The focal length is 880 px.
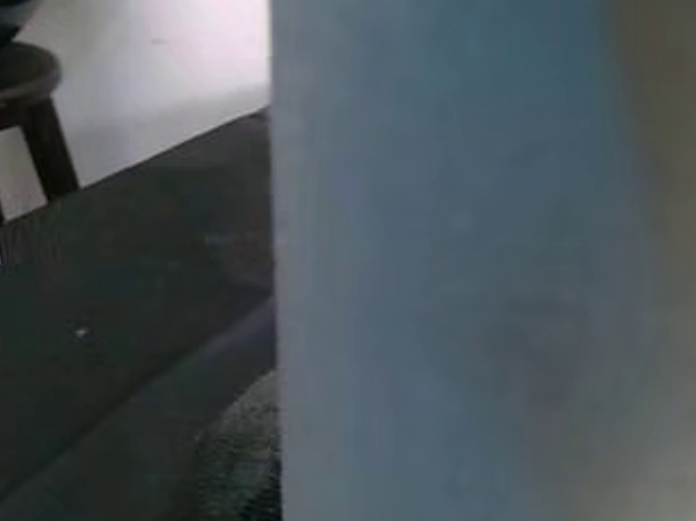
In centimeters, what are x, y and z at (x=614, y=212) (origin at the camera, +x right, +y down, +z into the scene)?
(1.5, -0.3, 4.9)

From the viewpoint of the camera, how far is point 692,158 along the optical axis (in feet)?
0.15

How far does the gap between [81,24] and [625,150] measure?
89.2 centimetres

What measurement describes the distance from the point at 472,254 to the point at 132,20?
2.761 ft

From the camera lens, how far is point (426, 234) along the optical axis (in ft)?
0.17

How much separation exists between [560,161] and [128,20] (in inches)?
33.40

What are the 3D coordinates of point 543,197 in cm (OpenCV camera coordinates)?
(1.1, -0.4, 5.0)

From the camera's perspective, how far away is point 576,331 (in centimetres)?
5.2

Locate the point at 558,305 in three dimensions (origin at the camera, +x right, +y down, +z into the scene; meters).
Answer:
(0.013, 0.003, 0.052)

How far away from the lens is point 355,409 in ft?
0.19

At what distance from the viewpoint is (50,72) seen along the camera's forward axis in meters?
0.86

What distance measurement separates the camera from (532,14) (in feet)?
0.15

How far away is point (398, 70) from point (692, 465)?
3.1cm

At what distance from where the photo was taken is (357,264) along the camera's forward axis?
0.06 meters

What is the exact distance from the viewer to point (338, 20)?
51mm

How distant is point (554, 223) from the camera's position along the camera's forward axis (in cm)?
5.0

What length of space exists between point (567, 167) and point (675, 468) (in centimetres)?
2.1
